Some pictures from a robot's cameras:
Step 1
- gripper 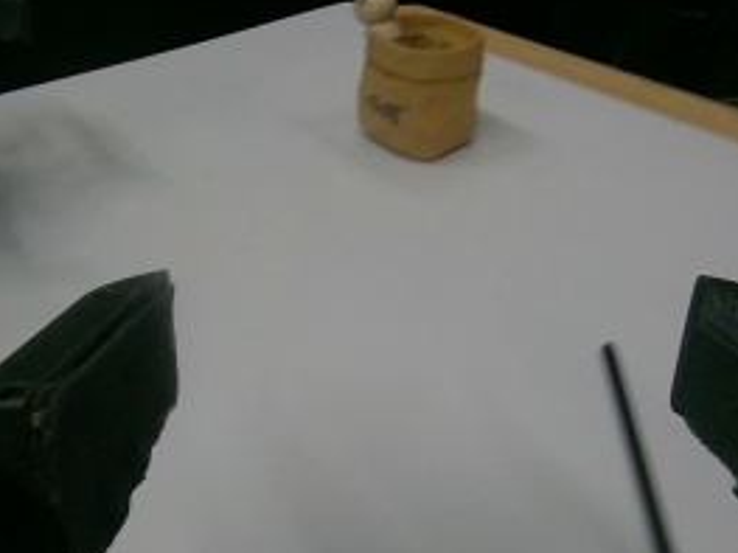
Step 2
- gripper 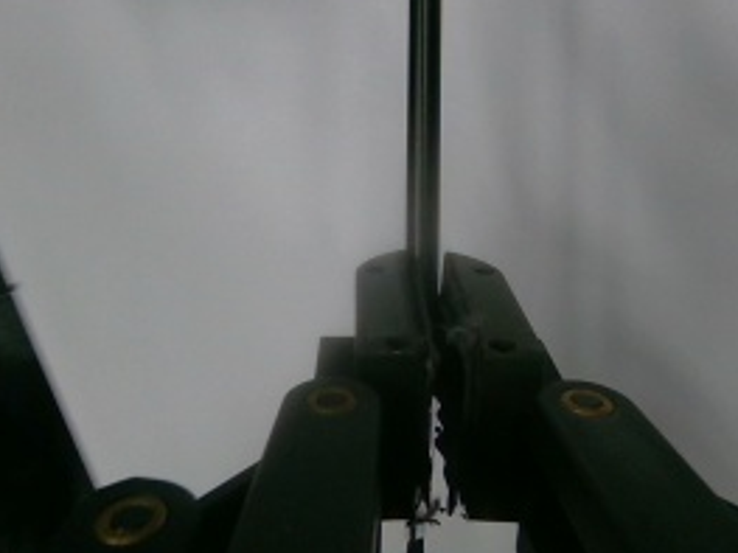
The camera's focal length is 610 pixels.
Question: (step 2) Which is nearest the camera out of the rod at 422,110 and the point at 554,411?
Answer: The point at 554,411.

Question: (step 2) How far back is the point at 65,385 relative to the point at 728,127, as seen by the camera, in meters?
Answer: Roughly 0.039 meters.

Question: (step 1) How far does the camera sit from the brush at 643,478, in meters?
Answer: Roughly 0.229 meters.

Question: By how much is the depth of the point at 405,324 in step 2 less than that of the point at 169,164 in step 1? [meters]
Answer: 0.329 meters.

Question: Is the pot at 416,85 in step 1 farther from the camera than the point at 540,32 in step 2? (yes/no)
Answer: Yes.

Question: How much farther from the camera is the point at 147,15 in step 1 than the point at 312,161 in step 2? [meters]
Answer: 0.985 meters.

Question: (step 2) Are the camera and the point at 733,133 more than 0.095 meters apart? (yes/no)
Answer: Yes.

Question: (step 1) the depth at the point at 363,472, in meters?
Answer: Roughly 0.236 meters.

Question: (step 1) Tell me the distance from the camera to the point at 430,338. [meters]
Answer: Roughly 0.288 meters.

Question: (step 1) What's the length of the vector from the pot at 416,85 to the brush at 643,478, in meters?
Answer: Roughly 0.254 meters.

